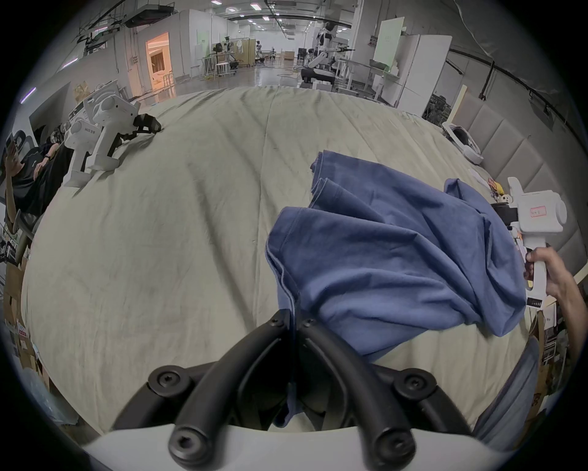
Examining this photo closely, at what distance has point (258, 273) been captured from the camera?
163mm

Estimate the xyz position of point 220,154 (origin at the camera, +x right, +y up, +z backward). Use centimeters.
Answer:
(-12.4, 13.8, -25.8)

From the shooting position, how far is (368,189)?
0.758 ft

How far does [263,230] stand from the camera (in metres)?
0.188

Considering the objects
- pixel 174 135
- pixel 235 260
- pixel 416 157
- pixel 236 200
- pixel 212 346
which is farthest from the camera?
pixel 416 157

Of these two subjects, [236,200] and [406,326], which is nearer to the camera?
[406,326]

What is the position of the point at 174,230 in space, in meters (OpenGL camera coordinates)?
(-0.142, 0.007, -0.176)

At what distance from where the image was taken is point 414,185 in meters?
0.216

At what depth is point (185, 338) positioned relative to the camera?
0.122 meters

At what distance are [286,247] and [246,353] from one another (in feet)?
0.376

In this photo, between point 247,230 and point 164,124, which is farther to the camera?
point 164,124

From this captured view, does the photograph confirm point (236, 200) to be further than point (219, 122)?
No

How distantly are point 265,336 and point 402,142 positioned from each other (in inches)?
21.19

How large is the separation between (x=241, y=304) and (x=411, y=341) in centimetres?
17.9

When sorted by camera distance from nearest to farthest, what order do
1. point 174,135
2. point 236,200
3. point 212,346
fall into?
point 212,346 → point 236,200 → point 174,135

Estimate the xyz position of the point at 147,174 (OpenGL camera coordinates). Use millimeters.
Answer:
(-264, 112, -228)

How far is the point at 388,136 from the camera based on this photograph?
0.385 metres

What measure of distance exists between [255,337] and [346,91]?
404.2cm

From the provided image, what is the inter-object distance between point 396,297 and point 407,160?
0.336m

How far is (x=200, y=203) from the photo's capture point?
0.653 ft

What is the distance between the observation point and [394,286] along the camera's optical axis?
154mm

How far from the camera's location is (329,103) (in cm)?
48.3

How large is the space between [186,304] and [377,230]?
20.9 cm
